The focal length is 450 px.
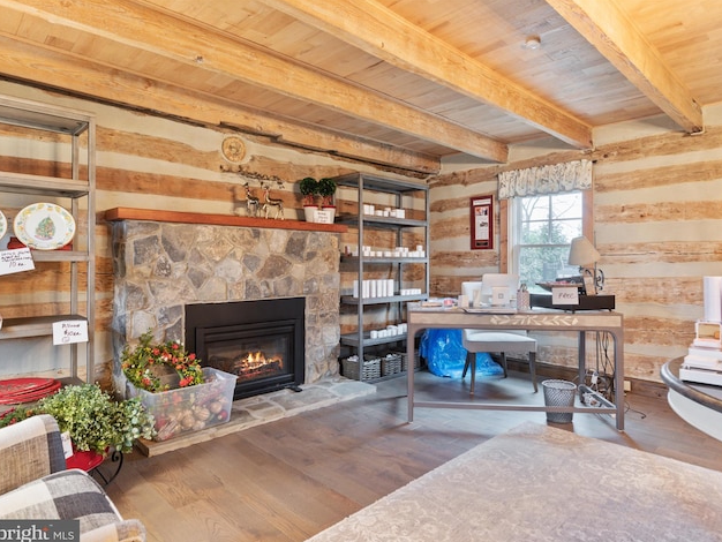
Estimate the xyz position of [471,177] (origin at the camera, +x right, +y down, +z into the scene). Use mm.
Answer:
(1304, -1114, 5338)

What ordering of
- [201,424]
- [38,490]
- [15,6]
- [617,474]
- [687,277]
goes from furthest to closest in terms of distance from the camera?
[687,277], [201,424], [617,474], [15,6], [38,490]

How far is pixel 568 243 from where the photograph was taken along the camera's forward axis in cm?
459

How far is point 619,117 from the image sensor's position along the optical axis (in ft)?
13.4

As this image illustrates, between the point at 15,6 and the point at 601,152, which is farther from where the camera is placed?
the point at 601,152

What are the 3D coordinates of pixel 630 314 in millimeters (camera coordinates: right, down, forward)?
(2512, 404, 4208)

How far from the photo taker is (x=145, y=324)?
327cm

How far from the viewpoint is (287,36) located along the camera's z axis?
2613mm

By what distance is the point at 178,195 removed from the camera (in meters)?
3.69

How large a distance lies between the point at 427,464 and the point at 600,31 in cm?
250

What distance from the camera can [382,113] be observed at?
367 centimetres

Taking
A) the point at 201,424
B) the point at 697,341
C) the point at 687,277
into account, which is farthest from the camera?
the point at 687,277

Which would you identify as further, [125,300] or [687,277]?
[687,277]

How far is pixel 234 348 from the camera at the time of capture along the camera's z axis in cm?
388

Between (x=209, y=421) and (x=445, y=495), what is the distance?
175 cm

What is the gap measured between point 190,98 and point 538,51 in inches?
101

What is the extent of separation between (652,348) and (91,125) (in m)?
4.78

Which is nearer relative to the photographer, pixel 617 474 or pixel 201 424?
pixel 617 474

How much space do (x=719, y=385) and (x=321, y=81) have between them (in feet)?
9.39

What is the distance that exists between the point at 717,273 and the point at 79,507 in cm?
455

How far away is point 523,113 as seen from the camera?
348 centimetres

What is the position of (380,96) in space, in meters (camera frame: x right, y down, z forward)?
(0.15, -1.39, 3.59)

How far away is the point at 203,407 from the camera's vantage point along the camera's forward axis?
317 cm
